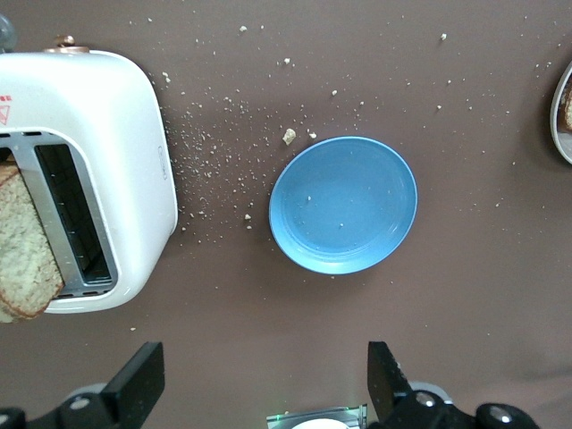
1. If only the left half of the picture were kept, would the toaster be cropped out?
no
2. If you stood beside the camera facing the same way as the lens, which side is the toaster on, right or left?
left
